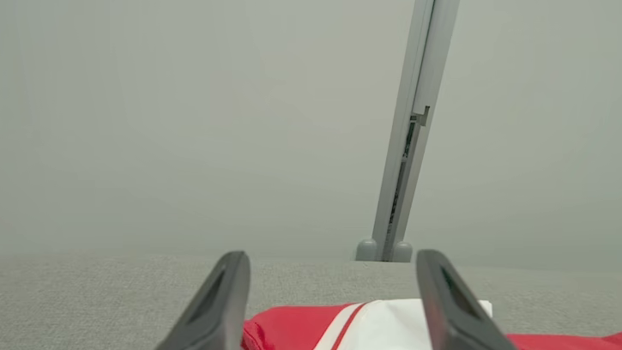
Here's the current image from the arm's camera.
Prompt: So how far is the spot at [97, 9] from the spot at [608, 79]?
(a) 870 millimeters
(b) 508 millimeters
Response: (a) 870 millimeters

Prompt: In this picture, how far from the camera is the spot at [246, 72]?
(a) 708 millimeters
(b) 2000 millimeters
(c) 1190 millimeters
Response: (a) 708 millimeters

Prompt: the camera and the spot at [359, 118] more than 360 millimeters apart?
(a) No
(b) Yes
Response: (b) Yes

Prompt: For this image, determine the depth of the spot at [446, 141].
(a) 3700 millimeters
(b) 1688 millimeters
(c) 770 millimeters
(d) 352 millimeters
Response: (c) 770 millimeters

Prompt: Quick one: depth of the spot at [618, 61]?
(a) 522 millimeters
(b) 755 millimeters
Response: (b) 755 millimeters

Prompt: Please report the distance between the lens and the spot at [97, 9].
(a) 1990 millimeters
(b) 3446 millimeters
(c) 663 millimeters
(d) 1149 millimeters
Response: (c) 663 millimeters

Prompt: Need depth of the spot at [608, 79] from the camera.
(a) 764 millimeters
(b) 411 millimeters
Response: (a) 764 millimeters

